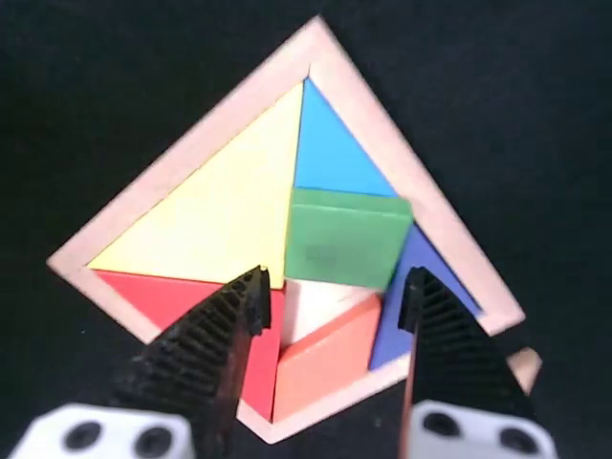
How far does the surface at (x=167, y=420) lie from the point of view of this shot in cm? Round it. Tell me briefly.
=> The depth of the surface at (x=167, y=420) is 8 centimeters.
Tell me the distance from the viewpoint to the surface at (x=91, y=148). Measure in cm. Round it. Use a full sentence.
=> In camera coordinates, the surface at (x=91, y=148) has a depth of 15 centimeters.
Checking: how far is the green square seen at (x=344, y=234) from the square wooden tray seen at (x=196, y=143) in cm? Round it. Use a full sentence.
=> Taking depth into account, the green square seen at (x=344, y=234) and the square wooden tray seen at (x=196, y=143) are 6 centimeters apart.
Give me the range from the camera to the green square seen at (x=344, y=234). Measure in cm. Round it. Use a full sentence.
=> The depth of the green square seen at (x=344, y=234) is 14 centimeters.
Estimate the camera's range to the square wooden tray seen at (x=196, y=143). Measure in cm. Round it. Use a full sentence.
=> From where the picture was taken, the square wooden tray seen at (x=196, y=143) is about 14 centimeters away.
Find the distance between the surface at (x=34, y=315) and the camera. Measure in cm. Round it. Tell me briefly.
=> The surface at (x=34, y=315) is at a depth of 18 centimeters.
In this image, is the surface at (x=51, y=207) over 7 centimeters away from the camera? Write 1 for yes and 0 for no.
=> 1
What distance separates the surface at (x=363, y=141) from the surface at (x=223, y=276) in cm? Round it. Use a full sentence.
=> The surface at (x=363, y=141) and the surface at (x=223, y=276) sit about 7 centimeters from each other.
